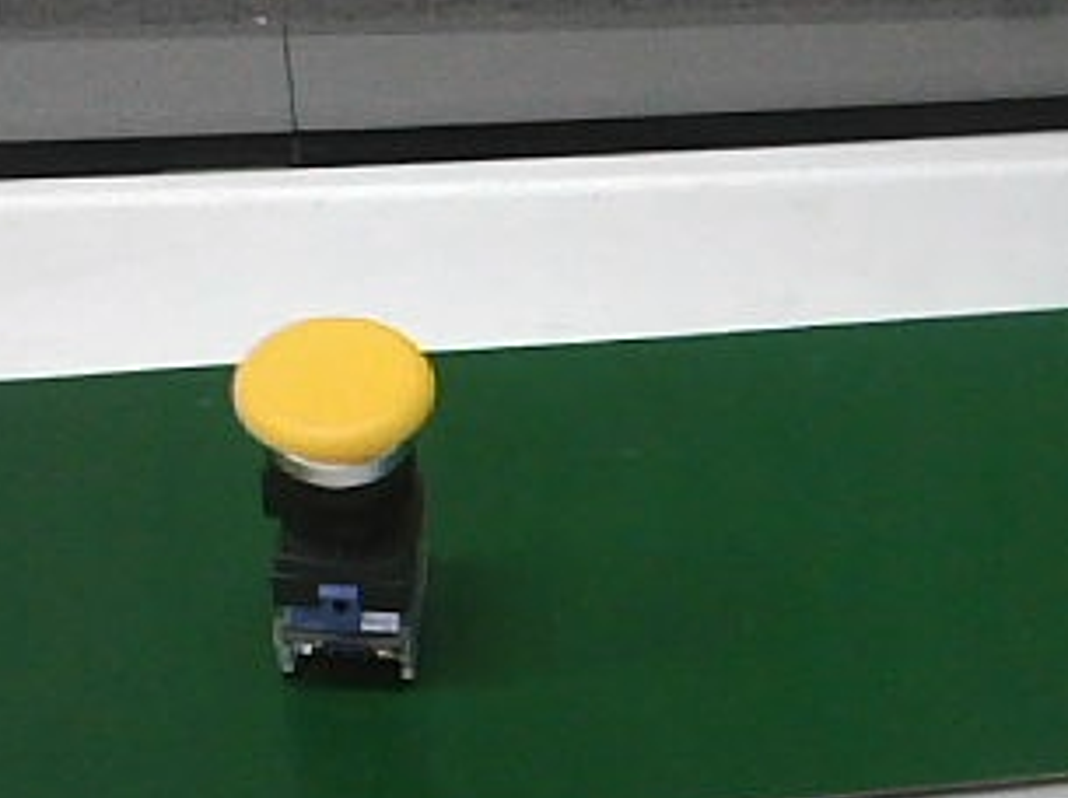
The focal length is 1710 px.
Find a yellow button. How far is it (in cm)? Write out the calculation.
Location: (334, 390)
Endpoints: (232, 392), (432, 392)
Apparent span = 432 - 232 = 200 px
True span ≈ 3.7 cm
Depth = focal length · true span / apparent span = 1710 · 3.7 / 200 = 31.6 cm
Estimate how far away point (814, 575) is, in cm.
39.8
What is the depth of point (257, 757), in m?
0.360
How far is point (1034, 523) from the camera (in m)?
0.411
